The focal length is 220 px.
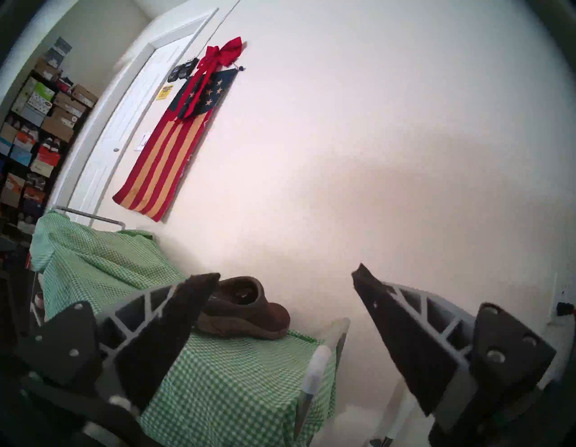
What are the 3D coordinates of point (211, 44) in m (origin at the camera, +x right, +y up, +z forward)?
(-0.403, 0.960, 1.072)

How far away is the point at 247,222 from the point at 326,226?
22.6cm

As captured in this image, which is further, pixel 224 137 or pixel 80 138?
pixel 80 138

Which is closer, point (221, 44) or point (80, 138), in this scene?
point (221, 44)

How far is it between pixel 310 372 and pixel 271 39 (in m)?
1.146

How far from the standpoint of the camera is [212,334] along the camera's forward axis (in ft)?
0.916

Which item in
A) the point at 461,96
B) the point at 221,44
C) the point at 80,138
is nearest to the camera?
the point at 461,96

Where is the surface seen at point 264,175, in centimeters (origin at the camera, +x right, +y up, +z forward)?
(-6.2, 12.9, 64.9)

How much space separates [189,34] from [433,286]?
2169 millimetres

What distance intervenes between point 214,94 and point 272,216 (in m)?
0.647

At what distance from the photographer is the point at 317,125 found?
0.629 m

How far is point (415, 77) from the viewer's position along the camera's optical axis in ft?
1.807

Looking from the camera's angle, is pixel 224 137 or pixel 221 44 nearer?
pixel 224 137

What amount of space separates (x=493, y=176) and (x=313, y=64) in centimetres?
65.1

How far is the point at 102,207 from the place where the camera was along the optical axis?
989 millimetres

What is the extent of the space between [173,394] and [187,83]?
48.66 inches

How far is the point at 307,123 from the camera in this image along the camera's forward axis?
0.645 meters

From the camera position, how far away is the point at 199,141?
0.820m

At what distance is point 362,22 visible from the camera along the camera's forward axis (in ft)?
2.276

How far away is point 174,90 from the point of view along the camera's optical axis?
1045mm

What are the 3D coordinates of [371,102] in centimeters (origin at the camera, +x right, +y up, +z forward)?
(24.3, 32.6, 58.1)

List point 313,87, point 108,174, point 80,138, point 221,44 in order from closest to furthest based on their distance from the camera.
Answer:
1. point 313,87
2. point 221,44
3. point 108,174
4. point 80,138

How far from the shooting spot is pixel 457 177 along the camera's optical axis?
444mm
